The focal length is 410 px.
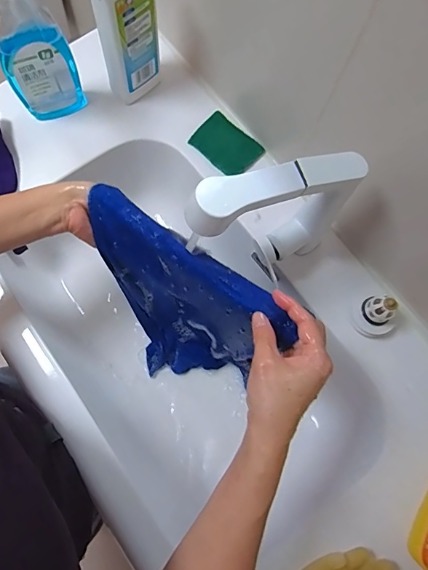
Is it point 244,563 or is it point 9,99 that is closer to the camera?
point 244,563

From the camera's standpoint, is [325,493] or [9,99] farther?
[9,99]

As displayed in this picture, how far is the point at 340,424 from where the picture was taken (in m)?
0.619

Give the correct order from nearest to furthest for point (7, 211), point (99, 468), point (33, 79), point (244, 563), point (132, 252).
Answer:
point (244, 563) → point (7, 211) → point (132, 252) → point (33, 79) → point (99, 468)

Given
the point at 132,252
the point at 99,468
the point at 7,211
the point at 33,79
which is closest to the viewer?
the point at 7,211

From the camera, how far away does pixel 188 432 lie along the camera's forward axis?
25.17 inches

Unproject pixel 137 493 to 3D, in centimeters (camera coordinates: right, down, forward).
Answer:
(-11.6, 31.6, 60.6)

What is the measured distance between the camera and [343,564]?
471 mm

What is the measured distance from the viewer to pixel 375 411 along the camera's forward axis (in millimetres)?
589

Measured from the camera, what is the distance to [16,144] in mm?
619

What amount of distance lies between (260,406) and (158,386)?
0.337m

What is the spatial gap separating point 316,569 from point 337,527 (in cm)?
8.5

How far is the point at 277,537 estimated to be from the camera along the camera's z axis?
0.548 metres

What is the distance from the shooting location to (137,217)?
485 millimetres

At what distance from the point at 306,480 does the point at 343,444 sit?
7.3 cm

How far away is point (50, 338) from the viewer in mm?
630

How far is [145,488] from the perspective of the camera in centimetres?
60.9

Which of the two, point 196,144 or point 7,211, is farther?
point 196,144

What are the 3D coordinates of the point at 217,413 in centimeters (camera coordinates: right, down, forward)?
(0.3, 20.2, 64.6)

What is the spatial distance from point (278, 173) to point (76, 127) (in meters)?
0.397

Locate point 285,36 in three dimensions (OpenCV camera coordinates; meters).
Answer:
(0.111, -0.394, 0.669)

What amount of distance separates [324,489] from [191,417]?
0.694 feet

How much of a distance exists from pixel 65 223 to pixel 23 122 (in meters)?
0.266
